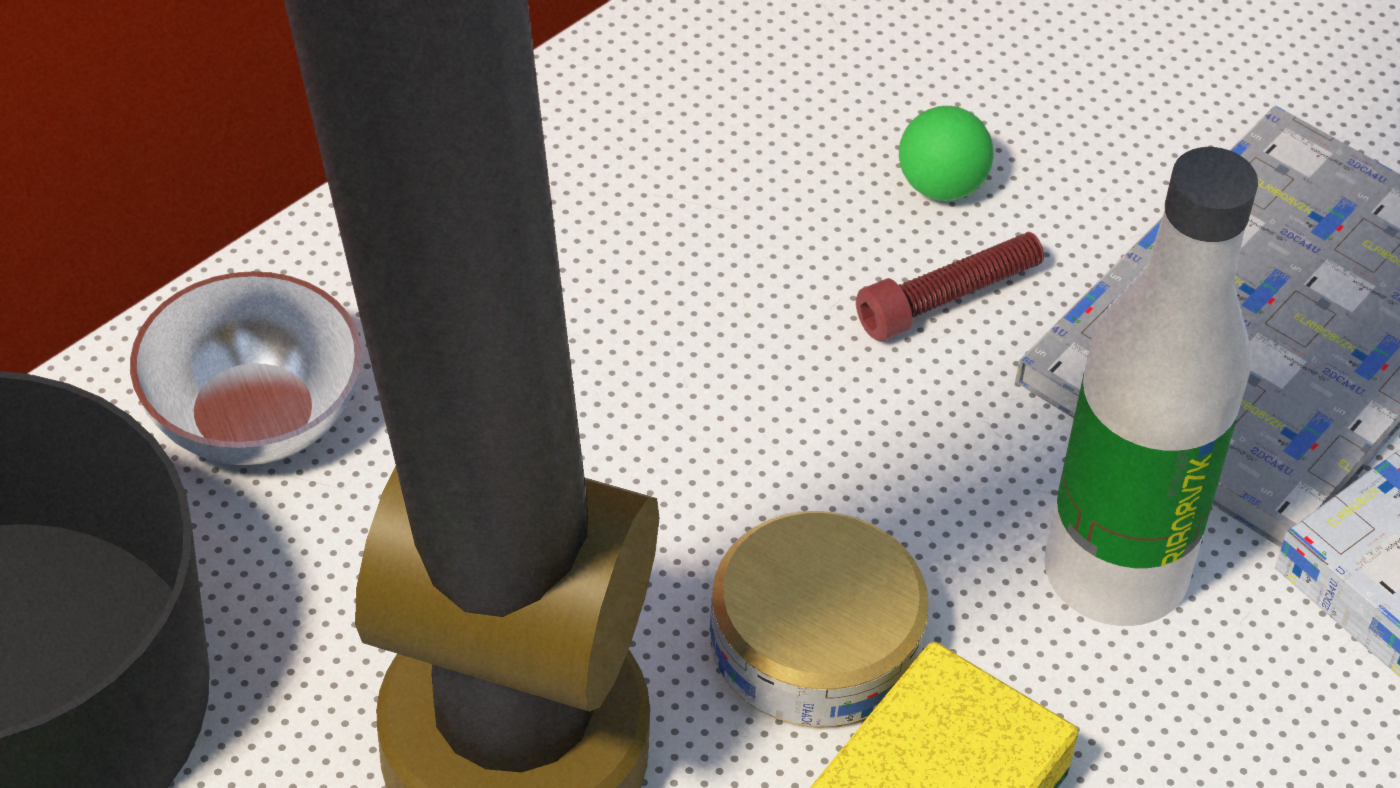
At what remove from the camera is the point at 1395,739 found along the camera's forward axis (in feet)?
3.72

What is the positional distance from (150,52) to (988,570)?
60.0 centimetres

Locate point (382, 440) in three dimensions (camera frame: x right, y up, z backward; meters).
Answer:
(-0.133, -0.020, -1.210)

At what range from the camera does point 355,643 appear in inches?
45.05

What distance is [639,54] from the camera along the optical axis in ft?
4.47

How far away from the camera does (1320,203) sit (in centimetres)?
129.4

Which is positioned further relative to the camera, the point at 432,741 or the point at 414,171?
the point at 432,741

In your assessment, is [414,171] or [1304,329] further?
[1304,329]

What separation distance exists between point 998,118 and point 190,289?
0.39 meters

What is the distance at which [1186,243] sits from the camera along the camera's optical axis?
1011 mm

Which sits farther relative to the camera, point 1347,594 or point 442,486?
point 1347,594

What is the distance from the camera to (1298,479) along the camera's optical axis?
119.4 centimetres

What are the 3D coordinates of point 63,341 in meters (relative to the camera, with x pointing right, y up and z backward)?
(-0.360, 0.030, -1.625)

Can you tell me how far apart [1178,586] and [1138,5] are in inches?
14.14

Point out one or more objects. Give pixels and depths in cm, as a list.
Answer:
- bowl (246, 366): 122.7 cm
- bottle (1157, 406): 105.6 cm

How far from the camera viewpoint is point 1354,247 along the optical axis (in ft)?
4.19

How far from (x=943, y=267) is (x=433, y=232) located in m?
0.52

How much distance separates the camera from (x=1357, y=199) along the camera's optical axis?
51.04 inches
